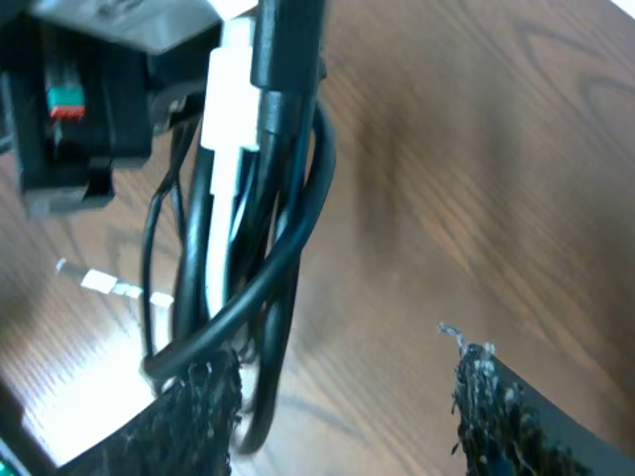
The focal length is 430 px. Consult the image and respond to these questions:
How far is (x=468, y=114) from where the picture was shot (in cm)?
44.0

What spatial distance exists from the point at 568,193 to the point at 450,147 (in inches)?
5.02

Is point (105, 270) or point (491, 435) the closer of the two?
point (491, 435)

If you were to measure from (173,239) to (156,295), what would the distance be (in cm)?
5.5

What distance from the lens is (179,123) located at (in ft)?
0.515

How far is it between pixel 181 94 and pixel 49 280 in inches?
14.67

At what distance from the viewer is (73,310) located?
16.07 inches

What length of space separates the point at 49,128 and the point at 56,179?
0.011 metres

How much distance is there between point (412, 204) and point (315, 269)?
0.115 m

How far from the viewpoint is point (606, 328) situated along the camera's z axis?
0.394 metres

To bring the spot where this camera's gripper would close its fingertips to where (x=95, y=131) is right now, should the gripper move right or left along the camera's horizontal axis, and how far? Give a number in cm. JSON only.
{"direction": "left", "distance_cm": 5.6}

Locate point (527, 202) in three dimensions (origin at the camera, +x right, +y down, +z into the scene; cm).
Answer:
(21.0, -3.5, 42.0)

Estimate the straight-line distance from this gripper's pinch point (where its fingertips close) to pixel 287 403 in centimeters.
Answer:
31.6

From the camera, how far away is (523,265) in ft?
1.338

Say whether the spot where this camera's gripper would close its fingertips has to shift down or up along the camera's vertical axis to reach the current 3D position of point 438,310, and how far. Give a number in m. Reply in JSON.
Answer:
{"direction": "down", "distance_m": 0.034}

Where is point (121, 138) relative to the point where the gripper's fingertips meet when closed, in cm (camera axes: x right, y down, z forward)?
(-5.2, -5.9, 1.1)

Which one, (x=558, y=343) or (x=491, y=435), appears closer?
(x=491, y=435)

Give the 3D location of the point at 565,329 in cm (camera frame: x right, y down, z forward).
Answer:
(23.5, 8.7, 39.5)

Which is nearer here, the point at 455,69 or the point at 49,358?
the point at 49,358

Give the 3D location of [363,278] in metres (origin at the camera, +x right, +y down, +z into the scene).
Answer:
(0.044, 0.038, 0.408)

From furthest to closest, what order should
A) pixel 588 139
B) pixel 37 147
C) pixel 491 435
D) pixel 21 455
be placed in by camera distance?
pixel 588 139 → pixel 21 455 → pixel 37 147 → pixel 491 435

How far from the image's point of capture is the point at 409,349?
1.294ft

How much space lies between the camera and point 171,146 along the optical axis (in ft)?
1.388

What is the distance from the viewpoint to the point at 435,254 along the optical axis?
1.350ft

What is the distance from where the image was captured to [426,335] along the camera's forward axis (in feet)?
1.301

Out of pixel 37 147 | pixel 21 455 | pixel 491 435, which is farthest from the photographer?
pixel 21 455

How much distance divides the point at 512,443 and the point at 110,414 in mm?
410
